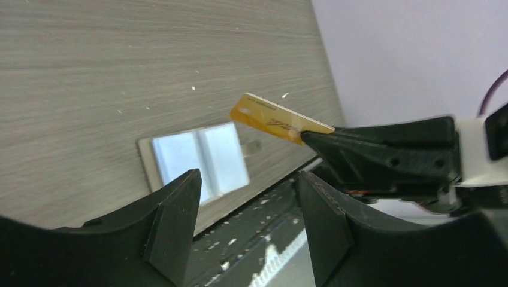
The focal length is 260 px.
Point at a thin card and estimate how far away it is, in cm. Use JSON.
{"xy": [272, 119], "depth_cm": 22.4}
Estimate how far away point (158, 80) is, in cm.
33.2
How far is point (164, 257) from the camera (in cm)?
9.0
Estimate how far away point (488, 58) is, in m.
0.572
